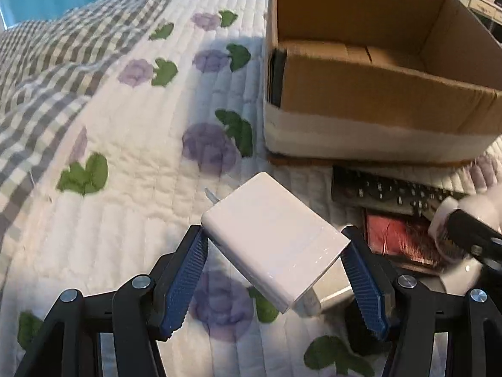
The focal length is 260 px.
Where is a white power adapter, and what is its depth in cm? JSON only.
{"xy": [274, 238], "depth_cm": 9.9}
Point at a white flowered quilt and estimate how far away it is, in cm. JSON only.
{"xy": [120, 170], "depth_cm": 15.4}
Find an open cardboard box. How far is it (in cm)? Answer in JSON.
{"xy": [372, 93], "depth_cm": 13.6}
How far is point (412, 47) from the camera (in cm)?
29.4
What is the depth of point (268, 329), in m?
0.14
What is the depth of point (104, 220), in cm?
12.8
